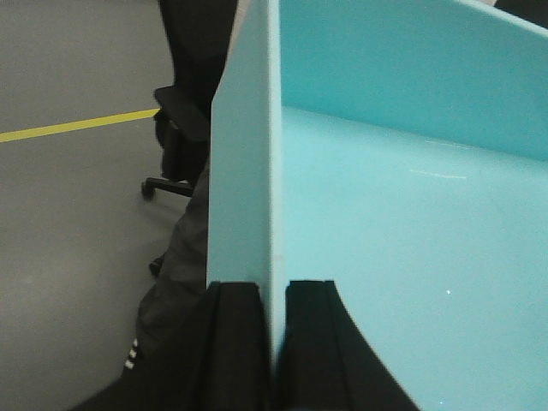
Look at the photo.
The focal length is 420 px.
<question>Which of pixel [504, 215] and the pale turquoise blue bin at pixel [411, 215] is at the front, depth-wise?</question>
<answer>the pale turquoise blue bin at pixel [411, 215]</answer>
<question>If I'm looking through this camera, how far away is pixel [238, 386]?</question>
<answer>That's 7.2 cm.</answer>
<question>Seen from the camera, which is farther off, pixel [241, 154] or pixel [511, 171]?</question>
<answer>That would be pixel [511, 171].</answer>
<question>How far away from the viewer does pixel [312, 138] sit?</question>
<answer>Somewhere near 21.8 cm.</answer>
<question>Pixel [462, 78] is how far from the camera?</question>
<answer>Estimated at 19.1 cm.</answer>
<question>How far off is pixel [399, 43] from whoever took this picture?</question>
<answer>Approximately 16.7 cm.</answer>
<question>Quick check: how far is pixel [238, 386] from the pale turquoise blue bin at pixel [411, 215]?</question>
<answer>Looks like 18.5 cm.</answer>
